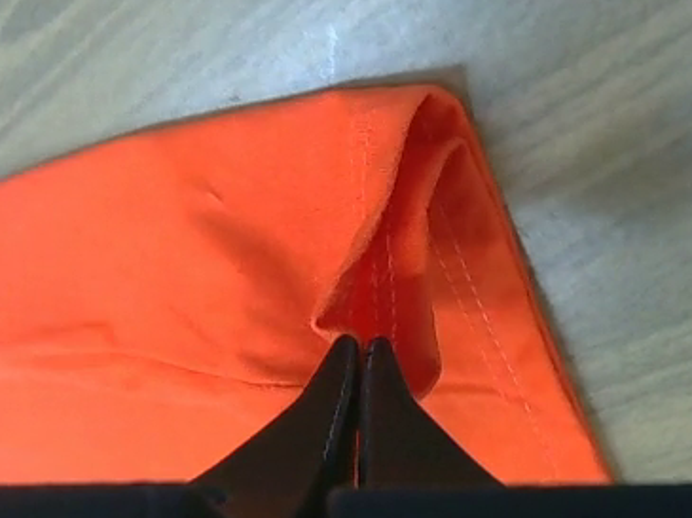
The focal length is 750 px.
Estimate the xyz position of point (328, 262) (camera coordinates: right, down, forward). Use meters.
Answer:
(-0.004, 0.001, 0.199)

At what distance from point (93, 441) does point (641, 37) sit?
8.89 inches

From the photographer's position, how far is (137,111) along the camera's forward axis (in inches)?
7.89

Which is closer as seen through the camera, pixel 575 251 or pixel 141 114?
pixel 575 251

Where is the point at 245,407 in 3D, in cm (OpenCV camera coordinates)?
(-3.1, 4.6, 23.5)

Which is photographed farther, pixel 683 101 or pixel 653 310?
pixel 653 310

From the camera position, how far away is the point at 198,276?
21.7cm

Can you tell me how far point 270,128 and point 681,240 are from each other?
0.330ft

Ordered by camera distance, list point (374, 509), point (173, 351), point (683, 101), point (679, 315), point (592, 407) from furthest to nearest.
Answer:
1. point (173, 351)
2. point (592, 407)
3. point (679, 315)
4. point (683, 101)
5. point (374, 509)

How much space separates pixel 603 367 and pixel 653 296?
0.92 inches

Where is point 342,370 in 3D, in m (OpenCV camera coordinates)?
(-0.001, 0.018, 0.123)

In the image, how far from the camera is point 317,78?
17.7 centimetres

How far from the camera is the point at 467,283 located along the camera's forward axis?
0.185 m

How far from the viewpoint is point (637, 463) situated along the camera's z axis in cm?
19.1

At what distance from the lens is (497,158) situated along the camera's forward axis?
0.554 feet

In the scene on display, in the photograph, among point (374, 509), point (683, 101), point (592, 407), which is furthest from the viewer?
point (592, 407)

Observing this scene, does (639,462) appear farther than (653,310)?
Yes

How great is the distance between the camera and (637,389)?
0.596ft

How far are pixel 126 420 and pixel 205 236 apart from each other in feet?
0.288

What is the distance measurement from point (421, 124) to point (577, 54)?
0.121 feet

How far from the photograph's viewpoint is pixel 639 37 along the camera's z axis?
146 millimetres

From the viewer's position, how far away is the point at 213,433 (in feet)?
0.813

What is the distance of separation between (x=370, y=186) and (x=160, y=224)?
71 millimetres
